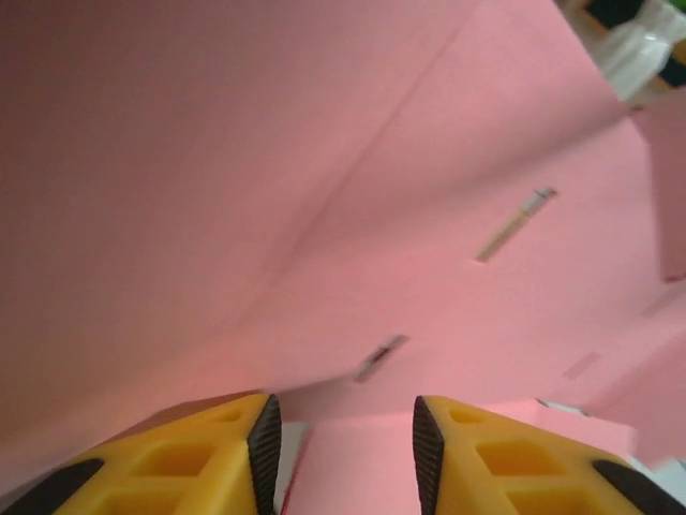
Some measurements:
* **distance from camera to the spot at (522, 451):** 70 mm
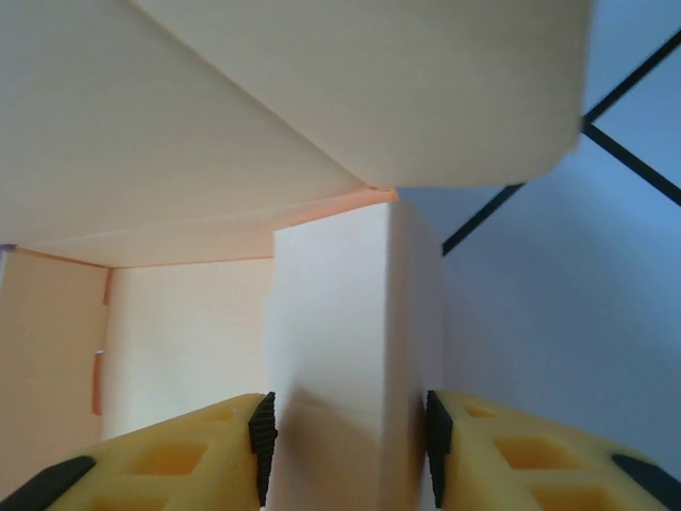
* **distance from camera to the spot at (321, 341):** 89 mm
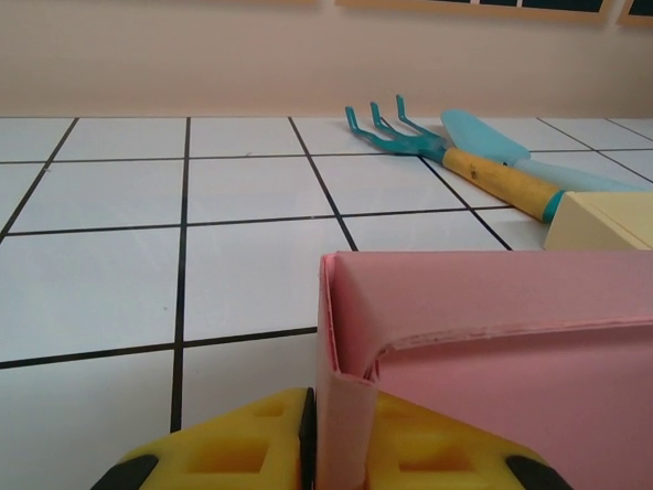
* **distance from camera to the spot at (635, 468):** 129 mm
